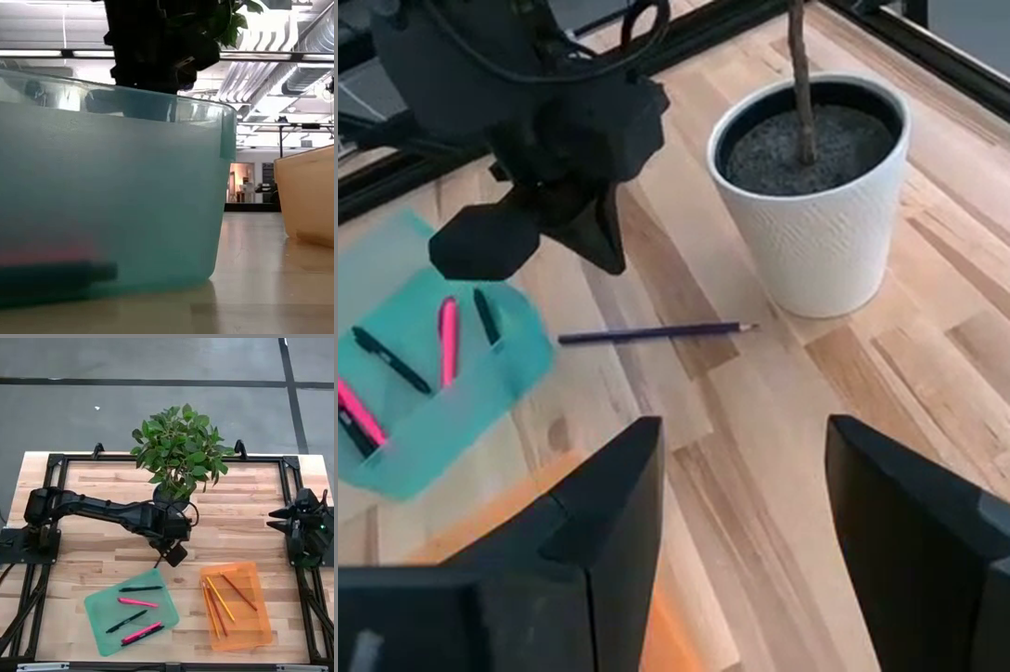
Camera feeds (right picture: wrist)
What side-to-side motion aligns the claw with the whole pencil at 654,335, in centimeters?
left: 4.5cm

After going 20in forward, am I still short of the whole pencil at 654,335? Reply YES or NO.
NO

